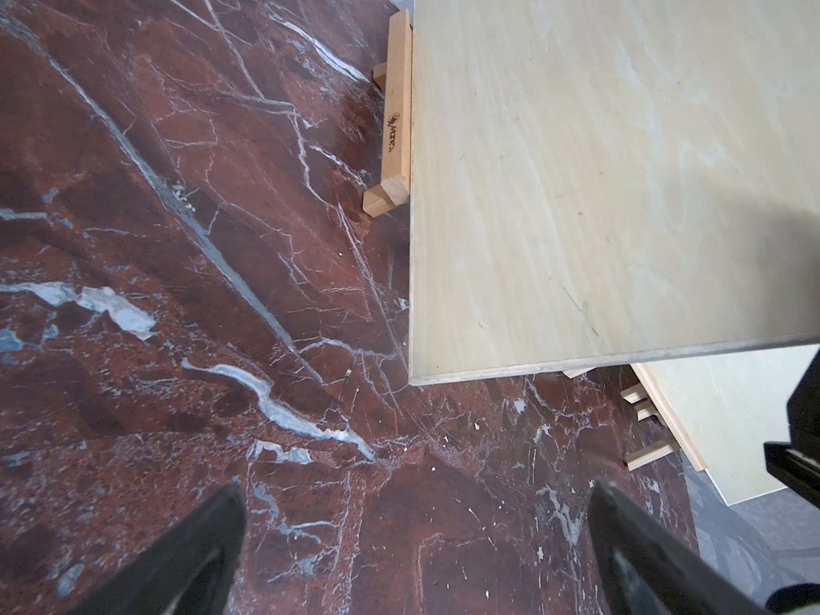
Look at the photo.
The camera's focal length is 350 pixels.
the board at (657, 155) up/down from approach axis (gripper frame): Up by 0.072 metres.
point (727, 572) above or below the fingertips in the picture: Below.
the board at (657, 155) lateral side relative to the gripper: Right.
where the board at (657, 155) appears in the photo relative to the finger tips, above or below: Above.
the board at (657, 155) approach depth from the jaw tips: 0.138 metres.
